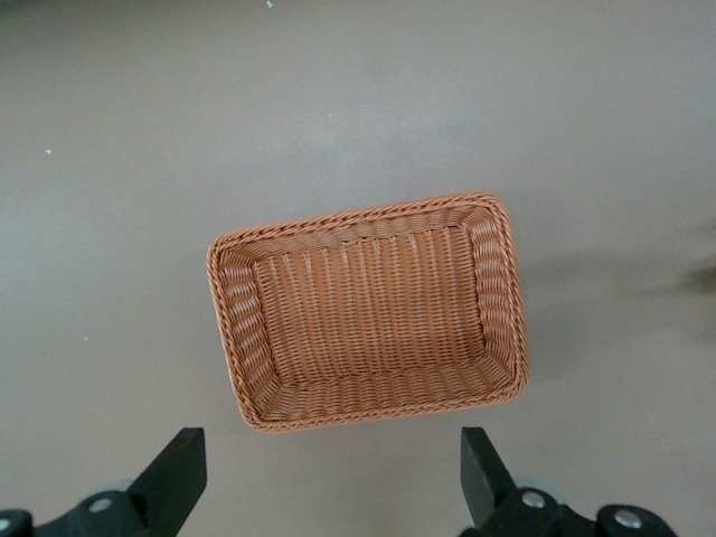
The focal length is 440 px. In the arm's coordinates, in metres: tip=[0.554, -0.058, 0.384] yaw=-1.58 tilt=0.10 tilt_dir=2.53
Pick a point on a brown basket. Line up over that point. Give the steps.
Brown basket: pixel (382, 312)
Spot straight below the gripper: (370, 271)
Error right in the image ≈ 0.013 m
Error up in the image ≈ -0.053 m
Image right, in the arm's axes = (cos(yaw), sin(yaw)) = (cos(-1.58), sin(-1.58)) = (-0.009, -1.000)
Image up, in the arm's axes = (-sin(yaw), cos(yaw)) = (1.000, -0.009)
Move = error right * image right + error up * image up = 0.013 * (-0.009, -1.000) + (-0.053) * (1.000, -0.009) = (-0.053, -0.013) m
Target = tip + move = (0.554, -0.058) + (-0.053, -0.013) = (0.501, -0.071) m
Length of the move = sqrt((-0.053)^2 + (-0.013)^2) = 0.055 m
Lined up to begin with (within 0.02 m)? 0.055 >= 0.02, so no
